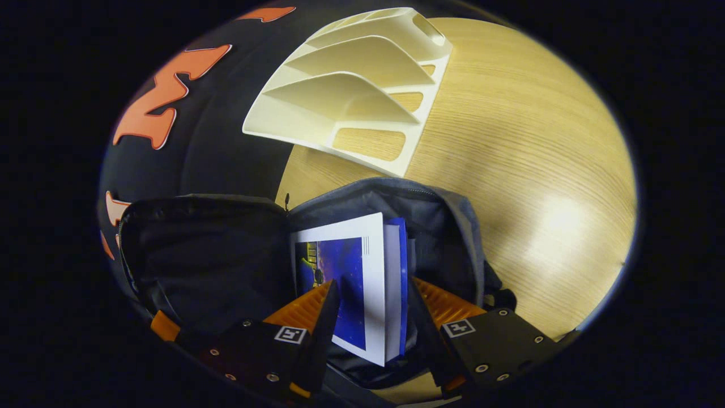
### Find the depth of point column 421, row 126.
about 0.206 m

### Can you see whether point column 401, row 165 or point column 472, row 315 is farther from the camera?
point column 401, row 165

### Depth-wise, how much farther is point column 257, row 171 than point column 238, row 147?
about 0.074 m

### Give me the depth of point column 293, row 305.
about 0.102 m

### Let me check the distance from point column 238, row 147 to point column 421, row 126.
about 0.482 m

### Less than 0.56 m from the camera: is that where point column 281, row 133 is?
yep

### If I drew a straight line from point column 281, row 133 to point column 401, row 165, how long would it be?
about 0.225 m

